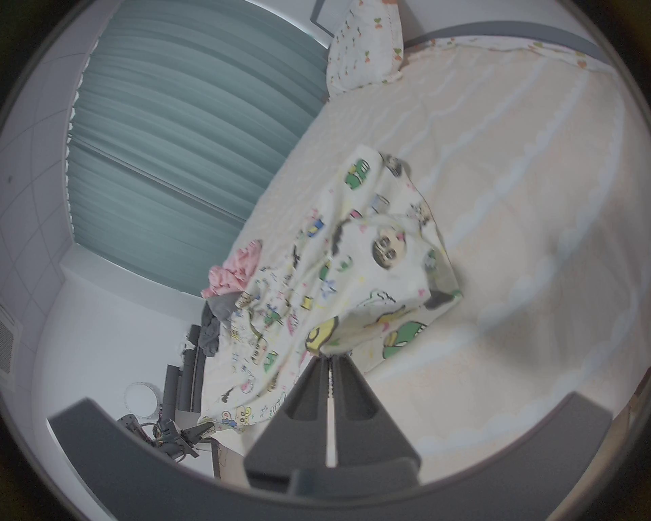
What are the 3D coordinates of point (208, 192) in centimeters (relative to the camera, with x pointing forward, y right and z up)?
(140.7, -110.7, 64.0)

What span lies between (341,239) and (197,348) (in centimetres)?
269.5

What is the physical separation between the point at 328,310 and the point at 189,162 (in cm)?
179.0

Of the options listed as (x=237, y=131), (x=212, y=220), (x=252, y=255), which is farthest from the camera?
(x=212, y=220)

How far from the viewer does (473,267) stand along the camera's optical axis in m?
0.118

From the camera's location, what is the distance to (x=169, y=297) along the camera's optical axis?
77.43 inches

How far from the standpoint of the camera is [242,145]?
1.211 meters

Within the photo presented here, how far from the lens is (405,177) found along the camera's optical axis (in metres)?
0.200

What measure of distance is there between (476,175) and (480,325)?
14.3 centimetres

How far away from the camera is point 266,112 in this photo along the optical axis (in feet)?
3.546

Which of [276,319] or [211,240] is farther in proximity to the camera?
[211,240]

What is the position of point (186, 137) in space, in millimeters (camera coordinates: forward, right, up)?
(1026, -1153, 1024)

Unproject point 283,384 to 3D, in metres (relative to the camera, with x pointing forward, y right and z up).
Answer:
(0.242, -0.067, -0.199)

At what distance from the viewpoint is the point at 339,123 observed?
503 millimetres

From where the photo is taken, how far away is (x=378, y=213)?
200mm

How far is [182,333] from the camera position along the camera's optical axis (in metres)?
1.952

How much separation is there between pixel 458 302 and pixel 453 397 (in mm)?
75

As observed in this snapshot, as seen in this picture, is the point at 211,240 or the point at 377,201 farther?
the point at 211,240

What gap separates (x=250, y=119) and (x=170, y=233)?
1.461m

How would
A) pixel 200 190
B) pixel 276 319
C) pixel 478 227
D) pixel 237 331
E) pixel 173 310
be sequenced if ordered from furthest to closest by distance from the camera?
pixel 173 310 > pixel 200 190 > pixel 237 331 > pixel 276 319 > pixel 478 227

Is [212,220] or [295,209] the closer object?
[295,209]

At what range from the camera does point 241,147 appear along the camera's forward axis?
48.14 inches

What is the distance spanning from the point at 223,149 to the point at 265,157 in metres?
0.366
